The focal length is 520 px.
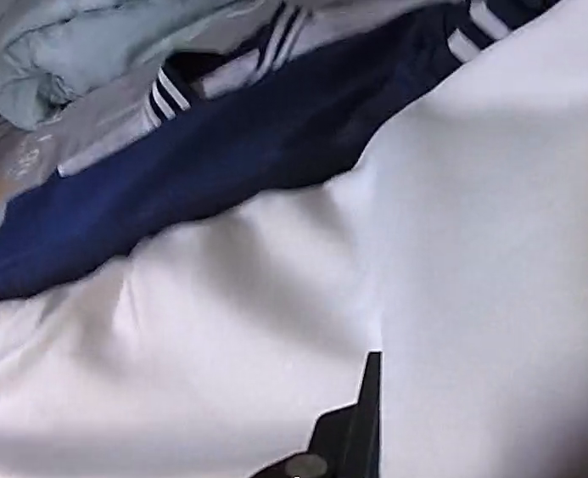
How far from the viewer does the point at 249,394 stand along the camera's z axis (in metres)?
0.158

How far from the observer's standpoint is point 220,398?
163 millimetres

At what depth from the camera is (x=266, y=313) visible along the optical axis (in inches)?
6.77

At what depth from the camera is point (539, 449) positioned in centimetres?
7.0

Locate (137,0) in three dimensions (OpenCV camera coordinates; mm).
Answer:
(-230, -316, 640)

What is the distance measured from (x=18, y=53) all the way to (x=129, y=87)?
265 millimetres

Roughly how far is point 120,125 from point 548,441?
57.3cm

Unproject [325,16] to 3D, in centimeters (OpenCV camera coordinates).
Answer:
(2.0, -19.5, 43.1)

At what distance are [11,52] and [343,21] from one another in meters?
0.624

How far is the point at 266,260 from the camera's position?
0.186 m

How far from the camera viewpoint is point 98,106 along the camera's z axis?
0.673 metres

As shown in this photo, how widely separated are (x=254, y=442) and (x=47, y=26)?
76.3cm

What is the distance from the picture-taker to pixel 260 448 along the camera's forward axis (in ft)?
0.470

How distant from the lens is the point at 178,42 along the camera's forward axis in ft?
2.176

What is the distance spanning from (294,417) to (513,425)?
81 millimetres

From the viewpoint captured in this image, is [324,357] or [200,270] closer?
[324,357]

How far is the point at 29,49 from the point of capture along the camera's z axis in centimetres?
71.3

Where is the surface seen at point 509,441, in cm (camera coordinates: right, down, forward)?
(3.2, 3.2, 7.2)

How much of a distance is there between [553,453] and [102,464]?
15.7cm
